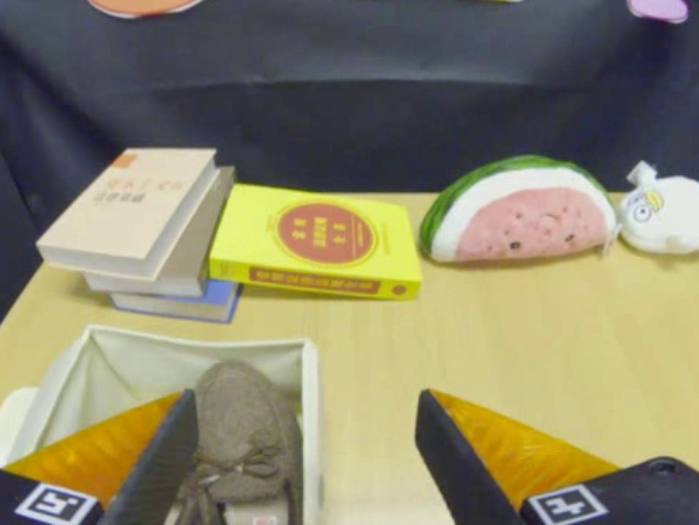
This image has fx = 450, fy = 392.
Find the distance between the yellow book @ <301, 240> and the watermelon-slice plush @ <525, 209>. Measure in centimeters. Approx. 30.3 cm.
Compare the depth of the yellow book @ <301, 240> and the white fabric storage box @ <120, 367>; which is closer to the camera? The white fabric storage box.
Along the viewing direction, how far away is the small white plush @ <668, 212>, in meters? Approx. 0.559 m.
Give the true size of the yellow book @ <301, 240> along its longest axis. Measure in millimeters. Approx. 259 mm.
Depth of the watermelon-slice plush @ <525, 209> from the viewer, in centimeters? Approx. 56.7 cm.
